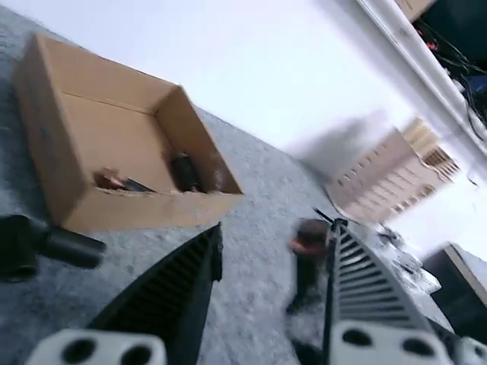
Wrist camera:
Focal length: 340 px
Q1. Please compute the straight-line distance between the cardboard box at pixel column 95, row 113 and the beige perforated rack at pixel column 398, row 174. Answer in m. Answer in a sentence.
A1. The cardboard box at pixel column 95, row 113 and the beige perforated rack at pixel column 398, row 174 sit about 0.439 m from each other.

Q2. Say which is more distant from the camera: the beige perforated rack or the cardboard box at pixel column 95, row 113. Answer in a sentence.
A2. Checking the beige perforated rack against the cardboard box at pixel column 95, row 113, the farther from the camera turns out to be the beige perforated rack.

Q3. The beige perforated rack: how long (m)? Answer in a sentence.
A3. The estimated length of the beige perforated rack is 0.190 m.

